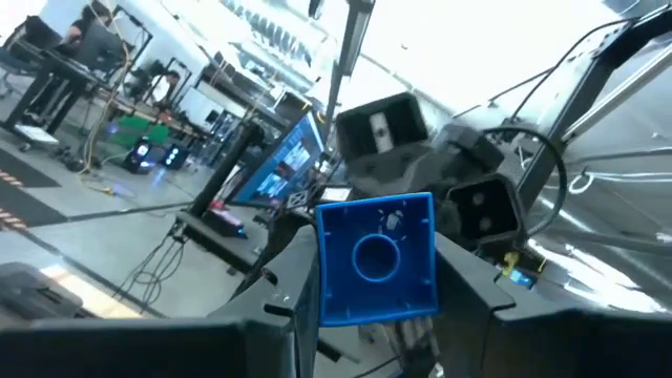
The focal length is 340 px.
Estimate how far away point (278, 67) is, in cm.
482.5
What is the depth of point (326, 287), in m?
0.095
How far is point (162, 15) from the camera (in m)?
4.290
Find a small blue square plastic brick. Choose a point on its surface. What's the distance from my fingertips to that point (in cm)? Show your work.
Where the fingertips would meet: at (370, 251), depth ≈ 11.0 cm
Small blue square plastic brick: at (376, 230), depth ≈ 9.9 cm
Ahead = object depth - fingertip depth = 9.9 - 11.0 = -1.1 cm
Right of the fingertips ≈ 0.1 cm
Down from the fingertips ≈ -0.8 cm
Total distance = √(ahead² + right² + down²) = √((-1.1)² + 0.1² + (-0.8)²) = 1.4 cm
